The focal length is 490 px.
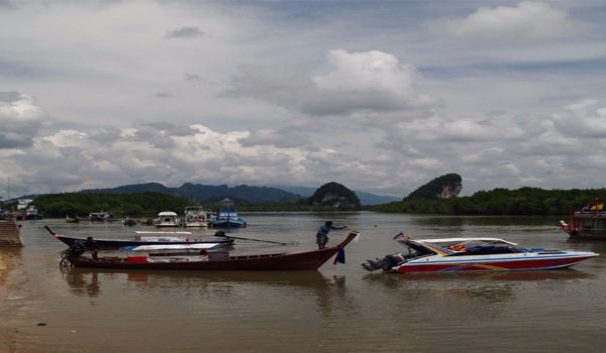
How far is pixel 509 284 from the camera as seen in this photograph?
64.6 feet

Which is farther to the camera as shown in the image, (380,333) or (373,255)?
(373,255)

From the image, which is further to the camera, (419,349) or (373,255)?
(373,255)

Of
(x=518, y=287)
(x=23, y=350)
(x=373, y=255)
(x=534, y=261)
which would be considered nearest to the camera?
(x=23, y=350)

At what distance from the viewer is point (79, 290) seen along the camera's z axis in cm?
1930

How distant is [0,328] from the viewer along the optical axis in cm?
1289

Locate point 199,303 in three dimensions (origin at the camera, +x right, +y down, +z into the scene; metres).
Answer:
(-3.50, 4.29, 16.72)

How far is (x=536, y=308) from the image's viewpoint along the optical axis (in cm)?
1563

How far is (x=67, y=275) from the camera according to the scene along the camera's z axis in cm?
2322

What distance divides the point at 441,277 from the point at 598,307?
6600 mm

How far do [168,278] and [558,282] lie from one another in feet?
54.4

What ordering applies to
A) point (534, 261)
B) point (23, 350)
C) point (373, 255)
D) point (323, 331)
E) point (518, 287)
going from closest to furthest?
point (23, 350), point (323, 331), point (518, 287), point (534, 261), point (373, 255)

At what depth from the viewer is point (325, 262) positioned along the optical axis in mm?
26141

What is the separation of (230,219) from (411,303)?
58485 mm

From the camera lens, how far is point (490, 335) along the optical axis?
12477 millimetres

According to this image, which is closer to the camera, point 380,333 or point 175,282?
point 380,333

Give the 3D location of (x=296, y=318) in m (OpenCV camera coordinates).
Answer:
(-0.19, 4.16, 14.48)

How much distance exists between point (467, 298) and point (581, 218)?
31.6 meters

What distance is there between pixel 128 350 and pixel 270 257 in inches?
488

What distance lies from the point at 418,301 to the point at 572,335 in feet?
16.9

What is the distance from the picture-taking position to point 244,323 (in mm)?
13750

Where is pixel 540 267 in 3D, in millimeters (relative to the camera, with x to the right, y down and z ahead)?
(10882, 4182, 22625)

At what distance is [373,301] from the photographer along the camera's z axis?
1703 cm
